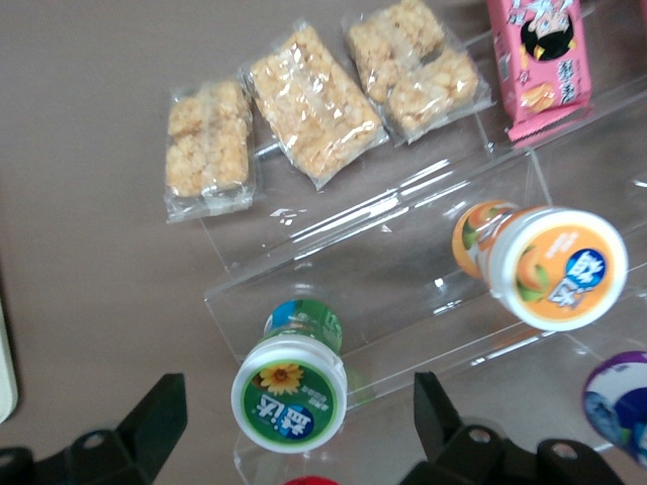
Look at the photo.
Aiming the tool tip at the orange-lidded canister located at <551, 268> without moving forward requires 107mm right and 40mm up.
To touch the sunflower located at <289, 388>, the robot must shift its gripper 8mm left, 18mm down and 25mm forward.
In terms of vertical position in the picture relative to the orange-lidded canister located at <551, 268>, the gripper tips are further down.
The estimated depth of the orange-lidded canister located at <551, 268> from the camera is 168mm.
